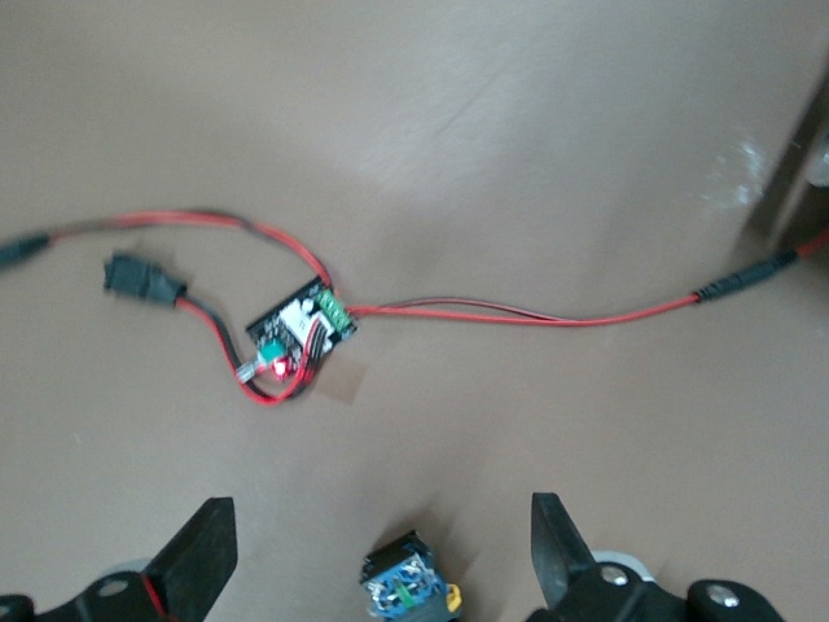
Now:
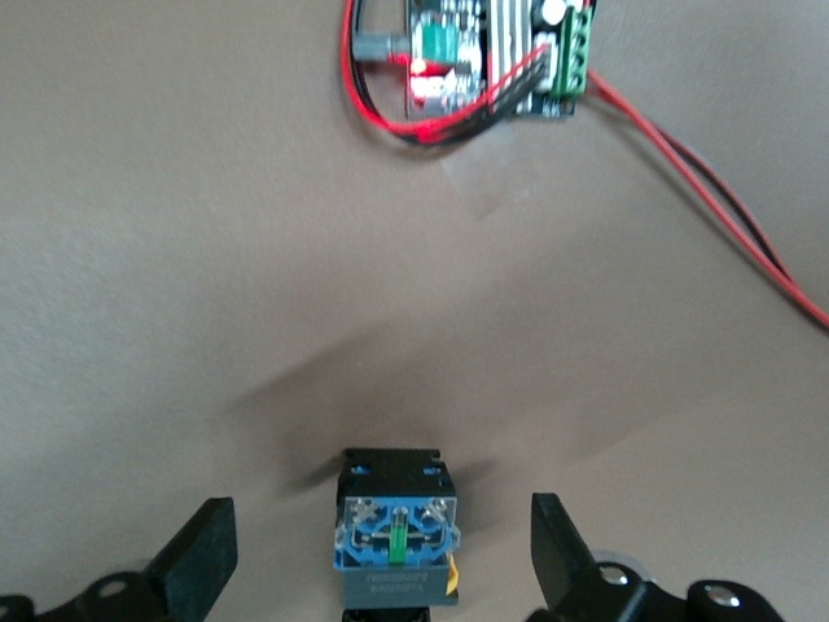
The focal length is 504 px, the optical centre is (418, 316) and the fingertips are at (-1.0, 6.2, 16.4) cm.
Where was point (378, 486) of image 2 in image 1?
[378, 569]
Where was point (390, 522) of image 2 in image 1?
[392, 587]
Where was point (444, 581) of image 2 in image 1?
[445, 605]
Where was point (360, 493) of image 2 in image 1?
[369, 579]
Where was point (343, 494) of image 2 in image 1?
[362, 583]
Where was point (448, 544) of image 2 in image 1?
[431, 582]
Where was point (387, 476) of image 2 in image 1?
[384, 561]
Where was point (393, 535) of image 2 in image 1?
[399, 593]
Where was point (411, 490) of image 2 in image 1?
[393, 562]
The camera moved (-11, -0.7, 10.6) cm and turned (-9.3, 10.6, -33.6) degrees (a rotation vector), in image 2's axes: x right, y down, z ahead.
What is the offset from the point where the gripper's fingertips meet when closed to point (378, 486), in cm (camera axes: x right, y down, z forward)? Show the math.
Same point in image 1: (378, 569)
Lens distortion: small
Without the rotation = (378, 569) rotated by (9.3, -10.6, 33.6) degrees = (180, 399)
Parallax in x = 180 - 378 = -198 px
Pixels from centre = 180 - 418 = -238 px
Depth = (focal length * move right - pixels from centre * move ahead) / parallax = (504 * (-11) - (-238) * 10.6) / (-198) = (-5544 - (-2522.8)) / (-198) = -3021.2 / (-198) = 15.3 cm
Right of the camera = (x - centre x) * depth / focal length = (378 - 418) * 15.3 / 504 = -1.2 cm
Down from the camera = (y - centre y) * depth / focal length = (486 - 316) * 15.3 / 504 = 5.2 cm
Offset = (right, down, depth) - fingertips = (-1.2, 5.2, 15.3) - (-1.0, 6.2, 16.4) = (-0.2, -1.0, -1.1) cm
Is that point where the fingertips would close? maybe
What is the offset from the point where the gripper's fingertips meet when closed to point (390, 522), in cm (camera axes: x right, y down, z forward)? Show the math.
Same point in image 1: (392, 587)
Lens distortion: small
Without the rotation = (392, 587) rotated by (9.3, -10.6, 33.6) degrees = (183, 420)
Parallax in x = 183 - 390 = -207 px
Pixels from centre = 183 - 418 = -235 px
Depth = (focal length * move right - pixels from centre * move ahead) / parallax = (504 * (-11) - (-235) * 10.6) / (-207) = (-5544 - (-2491)) / (-207) = -3053 / (-207) = 14.7 cm
Right of the camera = (x - centre x) * depth / focal length = (390 - 418) * 14.7 / 504 = -0.8 cm
Down from the camera = (y - centre y) * depth / focal length = (522 - 316) * 14.7 / 504 = 6.0 cm
Offset = (right, down, depth) - fingertips = (-0.8, 6.0, 14.7) - (-1.0, 6.2, 16.4) = (0.2, -0.2, -1.7) cm
Is that point where the fingertips would close? yes
